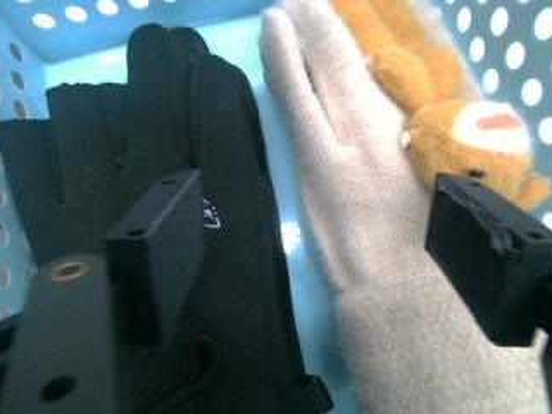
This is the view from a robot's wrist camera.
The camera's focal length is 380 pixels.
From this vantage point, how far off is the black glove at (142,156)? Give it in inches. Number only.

5.5

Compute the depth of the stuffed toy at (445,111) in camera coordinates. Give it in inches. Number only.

4.6

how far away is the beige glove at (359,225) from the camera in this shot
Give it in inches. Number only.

5.0

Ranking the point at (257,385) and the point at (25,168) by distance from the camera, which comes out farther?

point at (25,168)

